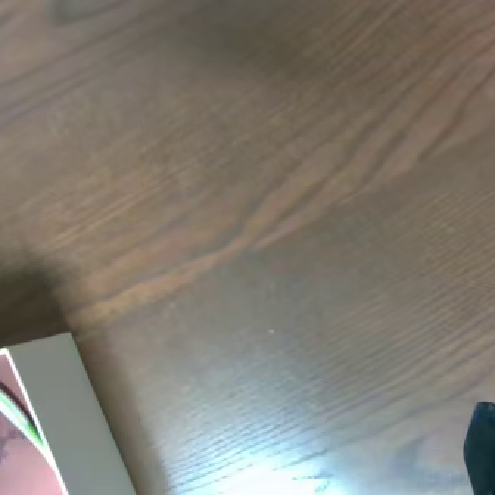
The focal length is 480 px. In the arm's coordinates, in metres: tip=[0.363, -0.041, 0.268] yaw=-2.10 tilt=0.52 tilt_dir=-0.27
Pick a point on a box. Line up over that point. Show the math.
Box: at (34, 479)
Spot straight below the gripper: (281, 334)
Offset right in the picture ≈ -0.201 m
Offset up in the picture ≈ -0.123 m
Picture right, in the arm's axes = (cos(yaw), sin(yaw)) = (cos(-2.10), sin(-2.10)) = (-0.505, -0.863)
Picture up, in the arm's axes = (-sin(yaw), cos(yaw)) = (0.863, -0.505)
Move = offset right × picture right + offset up × picture up = -0.201 × (-0.505, -0.863) + (-0.123) × (0.863, -0.505) = (-0.005, 0.236) m
Goal = tip + move = (0.363, -0.041) + (-0.005, 0.236) = (0.358, 0.195) m
Length of the move = √((-0.005)² + 0.236²) = 0.236 m
Already lined up (within 0.02 m)? 0.236 ≥ 0.02, so no
